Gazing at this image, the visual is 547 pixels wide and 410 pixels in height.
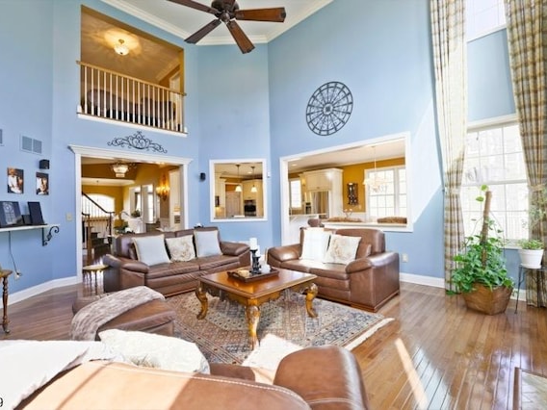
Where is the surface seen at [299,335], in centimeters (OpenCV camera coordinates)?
(23, 122, 249)

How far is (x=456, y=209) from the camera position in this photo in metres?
3.77

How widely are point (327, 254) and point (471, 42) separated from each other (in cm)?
347

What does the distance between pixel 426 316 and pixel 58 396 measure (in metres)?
3.30

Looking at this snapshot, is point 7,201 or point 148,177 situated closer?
point 7,201

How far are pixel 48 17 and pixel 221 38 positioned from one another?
330cm

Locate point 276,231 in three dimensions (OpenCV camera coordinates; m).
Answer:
(0.06, 0.62, 6.15)

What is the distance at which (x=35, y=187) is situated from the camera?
12.4ft

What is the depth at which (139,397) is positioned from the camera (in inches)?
22.6

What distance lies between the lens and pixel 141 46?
6.37 m

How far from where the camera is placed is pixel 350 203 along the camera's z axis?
30.4 feet

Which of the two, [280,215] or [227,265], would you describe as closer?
[227,265]

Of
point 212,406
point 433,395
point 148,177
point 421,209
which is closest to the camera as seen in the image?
point 212,406

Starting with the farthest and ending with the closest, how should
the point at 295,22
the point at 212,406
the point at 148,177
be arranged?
the point at 148,177, the point at 295,22, the point at 212,406

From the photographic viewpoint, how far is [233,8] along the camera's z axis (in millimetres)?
3319

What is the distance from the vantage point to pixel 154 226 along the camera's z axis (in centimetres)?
880

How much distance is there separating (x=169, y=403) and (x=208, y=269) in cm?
346

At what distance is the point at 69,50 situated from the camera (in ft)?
14.4

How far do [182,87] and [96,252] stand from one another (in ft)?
16.0

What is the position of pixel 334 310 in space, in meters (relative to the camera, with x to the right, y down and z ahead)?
(0.69, 1.21, 3.07)

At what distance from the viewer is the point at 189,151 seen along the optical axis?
6020mm

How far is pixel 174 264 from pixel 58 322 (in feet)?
4.68

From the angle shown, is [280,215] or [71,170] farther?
[280,215]
